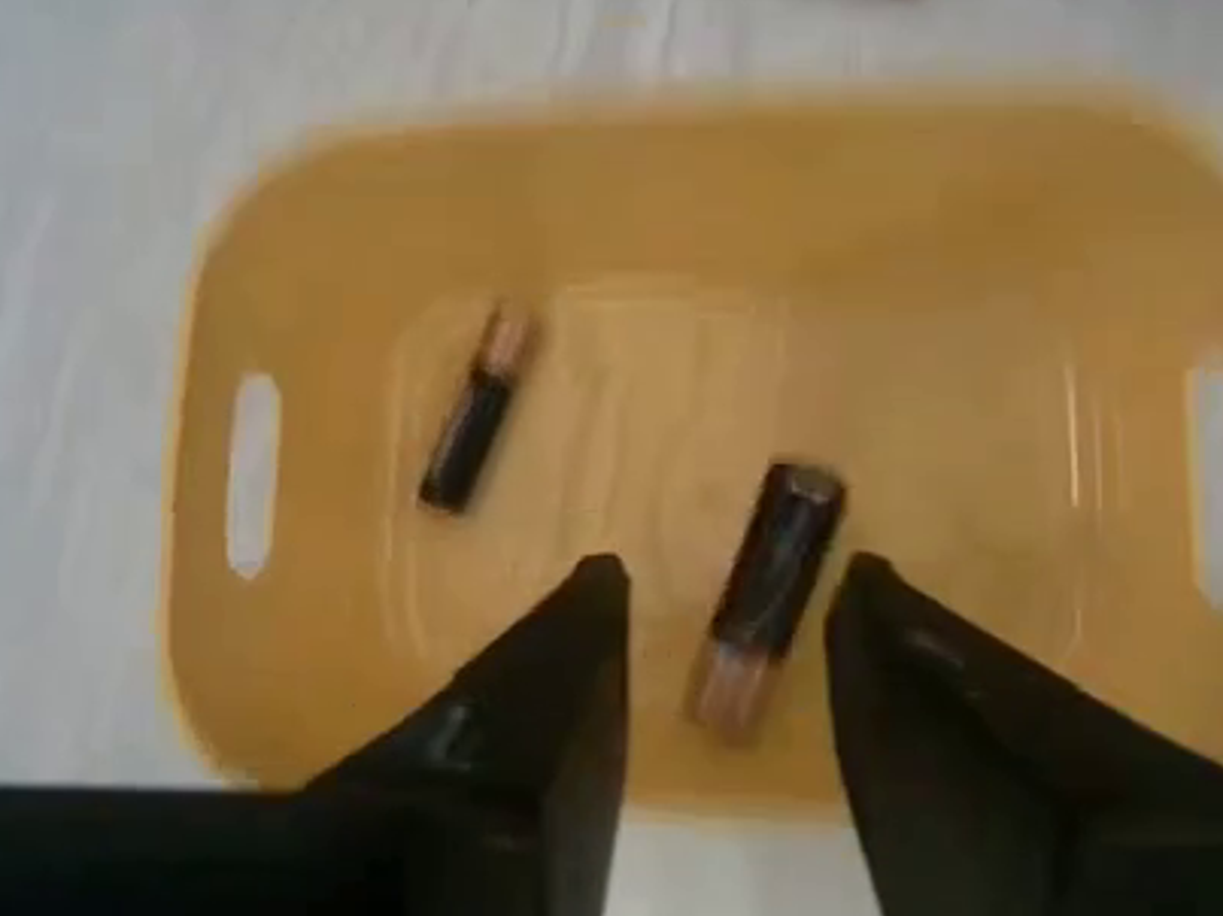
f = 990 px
I'm about to grab the black-and-copper battery near [802, 492]. How wide is it (centimetres)?
1.4 cm.

Camera distance of the black-and-copper battery near [802, 492]?
a) 30.2 cm
b) 17.2 cm
b

The yellow tray near [911, 286] — depth?
a) 8.9 cm
b) 38.6 cm
c) 80.4 cm
d) 18.5 cm
d

